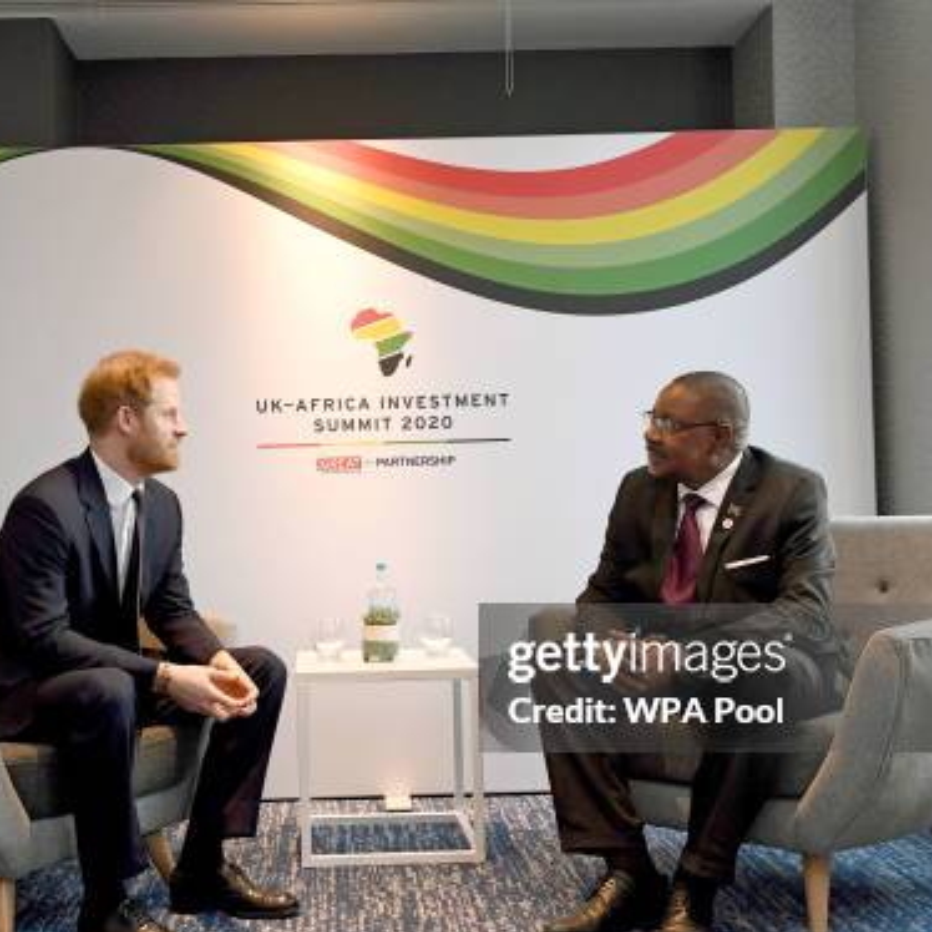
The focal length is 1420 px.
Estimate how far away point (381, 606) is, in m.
3.855
